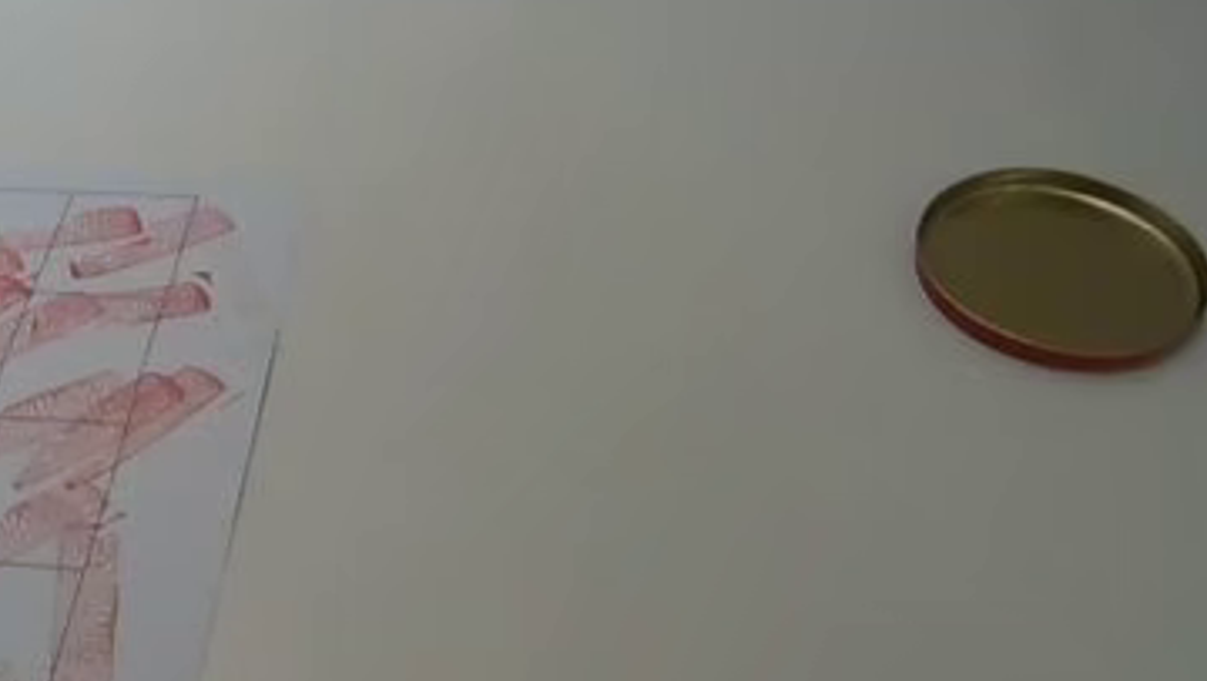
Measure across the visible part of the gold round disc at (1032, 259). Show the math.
Real span ≈ 7.1 cm
Edge pixels: (923, 218), (1202, 323)
Span in the image = √((1202 - 923)² + (323 - 218)²) = 298 px
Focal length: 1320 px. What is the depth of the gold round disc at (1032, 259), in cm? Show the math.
Depth = focal length · real span / span in the image = 1320 · 7.1 / 298 = 31.4 cm
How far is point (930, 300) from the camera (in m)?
0.327
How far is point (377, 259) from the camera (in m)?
0.337
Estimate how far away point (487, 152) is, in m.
0.361
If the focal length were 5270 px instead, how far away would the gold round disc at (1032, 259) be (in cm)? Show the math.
Depth = focal length · real span / span in the image = 5270 · 7.1 / 298 = 125.6 cm
